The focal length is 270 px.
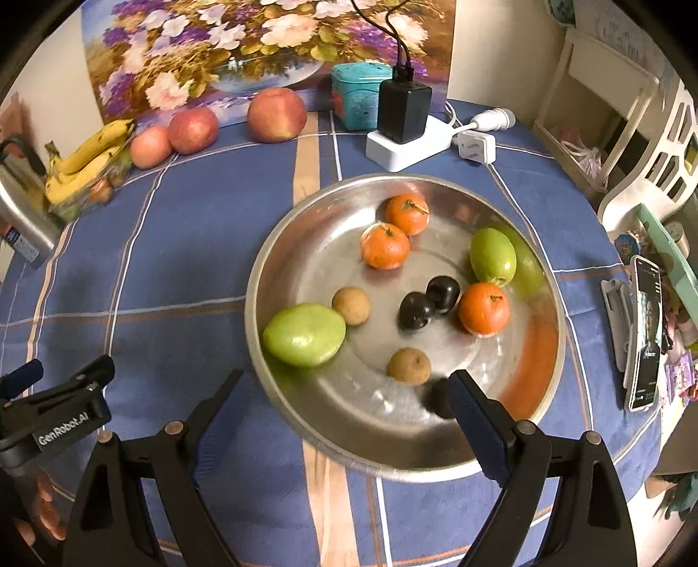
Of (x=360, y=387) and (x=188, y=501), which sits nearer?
(x=188, y=501)

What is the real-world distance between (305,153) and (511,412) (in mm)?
322

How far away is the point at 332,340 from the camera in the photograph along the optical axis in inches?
6.28

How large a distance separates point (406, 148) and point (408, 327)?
195mm

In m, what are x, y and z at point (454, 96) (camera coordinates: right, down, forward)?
(0.207, -0.395, 0.377)

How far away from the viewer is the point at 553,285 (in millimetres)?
171

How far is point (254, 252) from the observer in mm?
216

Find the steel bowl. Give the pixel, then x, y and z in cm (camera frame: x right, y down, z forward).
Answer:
[302, 244], at (-3.6, -4.3, 20.4)

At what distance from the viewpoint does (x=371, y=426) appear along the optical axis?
0.158 m

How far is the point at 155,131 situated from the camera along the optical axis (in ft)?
0.843

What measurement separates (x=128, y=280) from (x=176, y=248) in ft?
0.221

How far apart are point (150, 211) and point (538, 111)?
29.04 inches

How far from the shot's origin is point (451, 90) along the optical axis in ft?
1.207

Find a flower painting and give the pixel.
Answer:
[227,48]

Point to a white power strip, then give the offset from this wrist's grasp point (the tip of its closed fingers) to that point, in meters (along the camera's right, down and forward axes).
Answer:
(407, 145), offset (0.063, -0.202, 0.119)

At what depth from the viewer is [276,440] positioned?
0.156 metres

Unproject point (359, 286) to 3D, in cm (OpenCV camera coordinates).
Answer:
(0.9, -1.0, 20.6)

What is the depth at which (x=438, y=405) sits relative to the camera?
0.166m

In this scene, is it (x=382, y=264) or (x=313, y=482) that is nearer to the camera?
(x=313, y=482)

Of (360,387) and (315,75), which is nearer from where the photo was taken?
(360,387)
